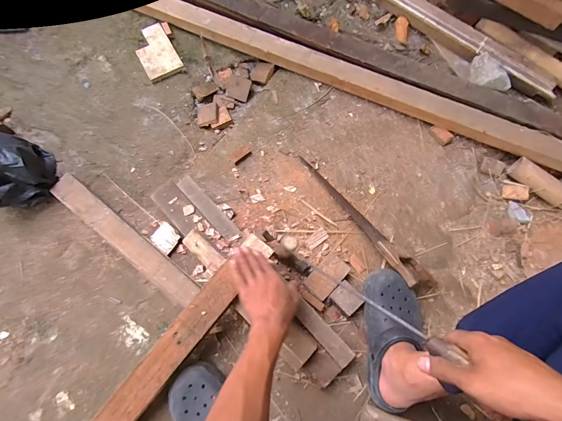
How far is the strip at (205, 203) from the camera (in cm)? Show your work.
Edges: (180, 179), (235, 237)
Actual size ~ 18.3 cm
Size in the image = sqrt((235 - 180)**2 + (237 - 179)**2) = 80 px
Focal length ~ 310 px
Depth = focal length * actual size / size in the image = 310 * 18.3 / 80 = 70.9 cm
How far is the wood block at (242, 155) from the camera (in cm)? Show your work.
Edges: (231, 161), (249, 147)
Actual size ~ 5.8 cm
Size in the image = sqrt((249 - 231)**2 + (161 - 147)**2) = 23 px
Depth = focal length * actual size / size in the image = 310 * 5.8 / 23 = 78.2 cm
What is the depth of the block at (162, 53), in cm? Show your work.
Edges: (143, 28), (169, 76)
Actual size ~ 15.2 cm
Size in the image = sqrt((169 - 143)**2 + (76 - 28)**2) = 55 px
Depth = focal length * actual size / size in the image = 310 * 15.2 / 55 = 85.7 cm
